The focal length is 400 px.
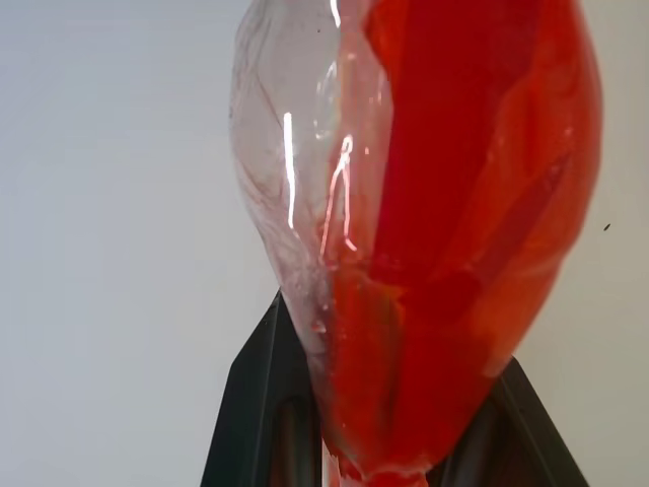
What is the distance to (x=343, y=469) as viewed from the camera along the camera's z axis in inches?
2.65

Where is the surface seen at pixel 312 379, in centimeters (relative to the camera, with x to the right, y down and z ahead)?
(-0.2, 2.2, 6.6)

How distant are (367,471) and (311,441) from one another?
0.01 m

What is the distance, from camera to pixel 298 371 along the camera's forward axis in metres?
0.06

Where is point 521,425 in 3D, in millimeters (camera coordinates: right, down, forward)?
(31, 28, 62)

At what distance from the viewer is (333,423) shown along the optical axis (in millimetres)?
65

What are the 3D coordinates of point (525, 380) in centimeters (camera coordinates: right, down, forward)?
(3.5, 2.3, 6.9)

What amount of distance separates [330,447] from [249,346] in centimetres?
2.2

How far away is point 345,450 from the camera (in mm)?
66

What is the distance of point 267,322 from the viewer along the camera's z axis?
73 mm

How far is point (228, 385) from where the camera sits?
63 millimetres

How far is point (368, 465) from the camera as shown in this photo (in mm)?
65

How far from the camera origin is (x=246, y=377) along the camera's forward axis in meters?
0.06

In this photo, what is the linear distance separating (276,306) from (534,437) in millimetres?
47

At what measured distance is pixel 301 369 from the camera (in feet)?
0.21
